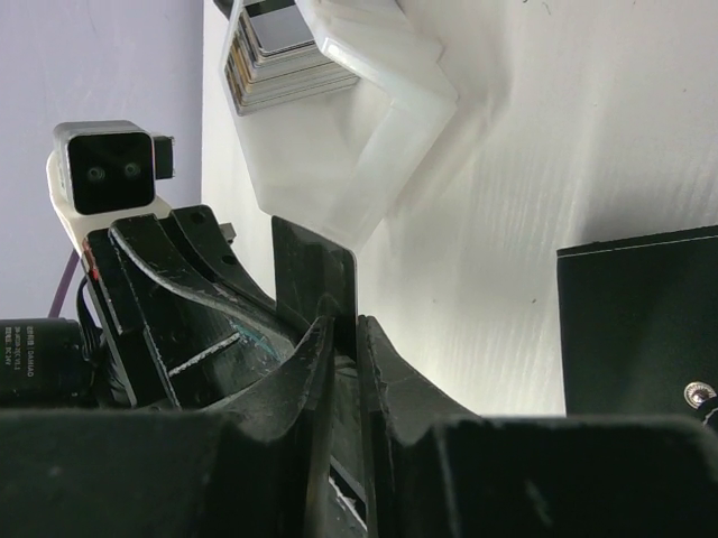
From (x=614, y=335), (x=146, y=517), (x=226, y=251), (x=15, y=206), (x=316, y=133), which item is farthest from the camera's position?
(x=15, y=206)

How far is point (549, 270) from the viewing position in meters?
0.21

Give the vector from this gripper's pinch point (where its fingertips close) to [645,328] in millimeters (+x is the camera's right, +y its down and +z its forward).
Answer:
(101, 3, 15)

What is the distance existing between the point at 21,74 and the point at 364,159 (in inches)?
23.97

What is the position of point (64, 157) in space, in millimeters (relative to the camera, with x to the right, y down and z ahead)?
(-142, -54, 229)

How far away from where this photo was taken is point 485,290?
0.25 metres

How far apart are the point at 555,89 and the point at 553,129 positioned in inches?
0.66

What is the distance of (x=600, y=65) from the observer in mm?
189

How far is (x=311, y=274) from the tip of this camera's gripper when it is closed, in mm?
20

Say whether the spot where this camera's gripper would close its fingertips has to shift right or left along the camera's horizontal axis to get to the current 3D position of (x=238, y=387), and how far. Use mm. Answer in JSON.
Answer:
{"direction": "left", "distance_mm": 46}

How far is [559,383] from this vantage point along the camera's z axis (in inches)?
8.39

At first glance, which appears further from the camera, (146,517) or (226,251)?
(226,251)

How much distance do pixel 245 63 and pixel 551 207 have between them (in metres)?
0.21

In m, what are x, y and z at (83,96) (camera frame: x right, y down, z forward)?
(-0.384, -0.240, 0.664)

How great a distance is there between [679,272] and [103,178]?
25.1cm

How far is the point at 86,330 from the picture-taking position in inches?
10.93

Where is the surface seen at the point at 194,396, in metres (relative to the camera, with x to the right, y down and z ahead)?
(-0.073, 0.056, 0.212)

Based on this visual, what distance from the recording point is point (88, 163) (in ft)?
0.77

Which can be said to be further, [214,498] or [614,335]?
[614,335]

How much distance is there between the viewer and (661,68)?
6.72 inches

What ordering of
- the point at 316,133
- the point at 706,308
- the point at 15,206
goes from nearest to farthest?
the point at 706,308
the point at 316,133
the point at 15,206

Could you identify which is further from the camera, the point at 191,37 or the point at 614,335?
the point at 191,37

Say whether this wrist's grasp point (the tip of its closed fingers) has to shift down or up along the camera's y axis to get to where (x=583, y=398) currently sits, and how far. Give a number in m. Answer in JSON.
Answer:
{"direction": "down", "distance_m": 0.033}

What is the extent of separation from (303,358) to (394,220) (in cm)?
21.7

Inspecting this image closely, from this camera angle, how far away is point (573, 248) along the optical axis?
7.34 inches

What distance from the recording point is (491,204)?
24.2 centimetres

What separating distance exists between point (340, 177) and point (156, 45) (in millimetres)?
519
